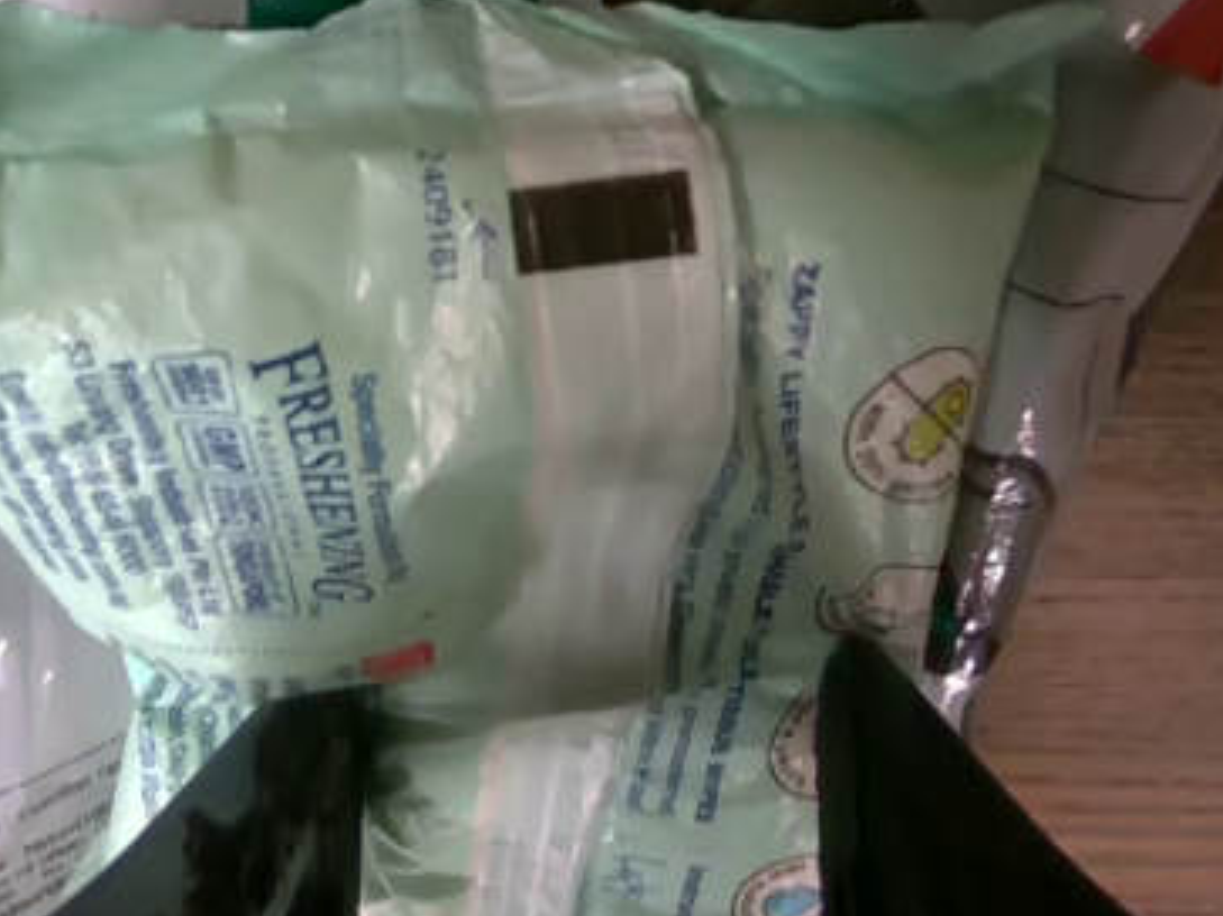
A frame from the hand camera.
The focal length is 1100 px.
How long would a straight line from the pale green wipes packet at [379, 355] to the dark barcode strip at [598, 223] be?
1.5 cm
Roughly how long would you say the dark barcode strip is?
1.0 cm
